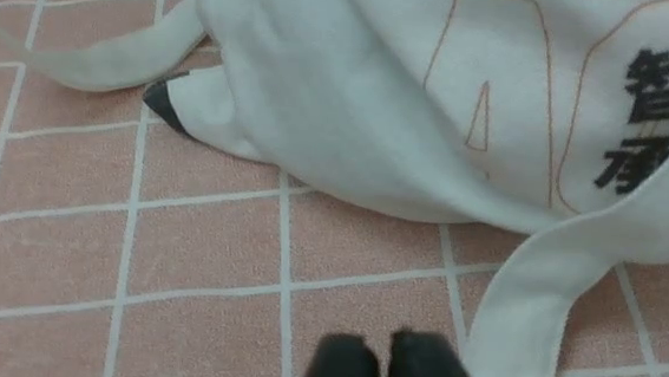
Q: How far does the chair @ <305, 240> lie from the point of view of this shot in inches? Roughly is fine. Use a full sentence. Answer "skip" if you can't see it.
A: skip
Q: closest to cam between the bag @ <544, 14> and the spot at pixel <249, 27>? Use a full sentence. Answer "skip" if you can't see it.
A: Looking at the bag @ <544, 14> and the spot at pixel <249, 27>, the camera sits closer to the bag @ <544, 14>.
